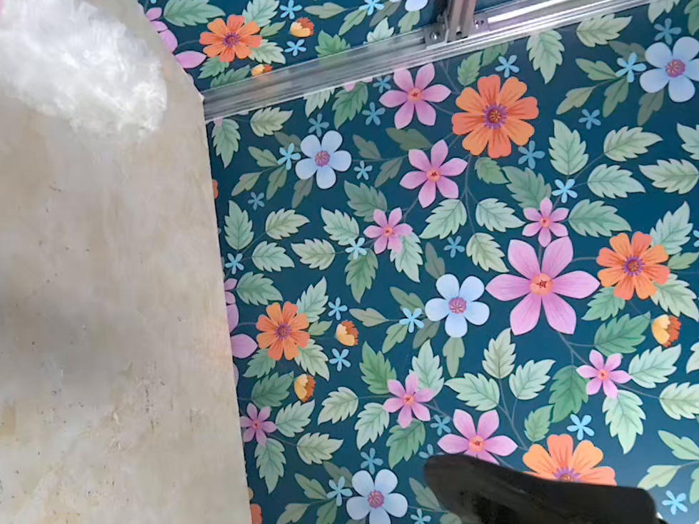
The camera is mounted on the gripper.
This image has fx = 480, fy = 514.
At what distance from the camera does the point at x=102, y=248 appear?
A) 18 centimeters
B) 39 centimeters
B
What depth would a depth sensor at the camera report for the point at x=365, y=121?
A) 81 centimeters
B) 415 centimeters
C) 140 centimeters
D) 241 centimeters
A
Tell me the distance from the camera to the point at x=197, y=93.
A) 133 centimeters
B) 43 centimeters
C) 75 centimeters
C
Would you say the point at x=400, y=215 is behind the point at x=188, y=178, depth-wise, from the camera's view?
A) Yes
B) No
A
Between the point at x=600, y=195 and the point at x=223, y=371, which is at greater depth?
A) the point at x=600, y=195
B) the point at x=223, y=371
A
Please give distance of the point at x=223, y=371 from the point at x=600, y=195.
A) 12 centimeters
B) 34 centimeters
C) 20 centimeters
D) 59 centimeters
D
